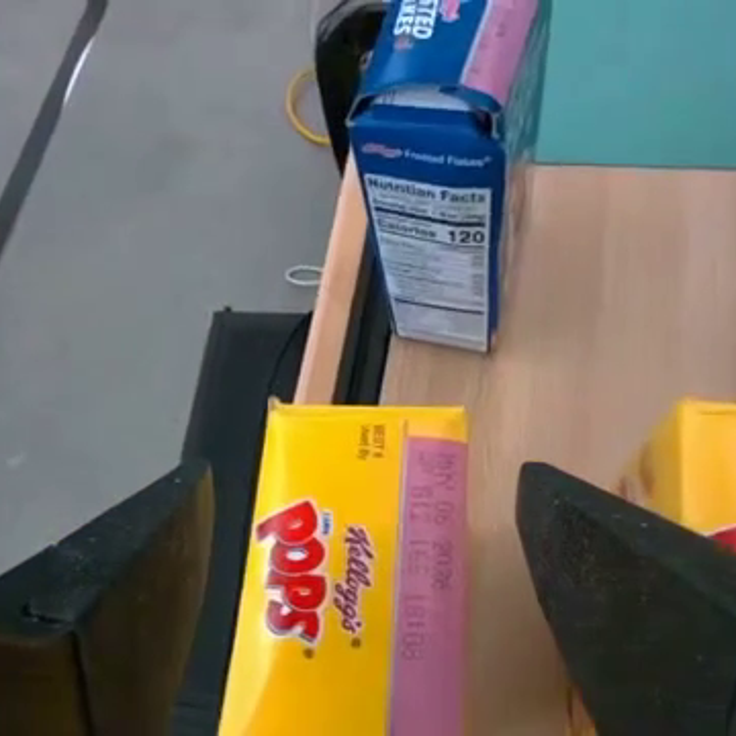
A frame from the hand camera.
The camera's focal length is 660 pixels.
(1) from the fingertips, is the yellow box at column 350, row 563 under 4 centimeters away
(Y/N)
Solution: Y.
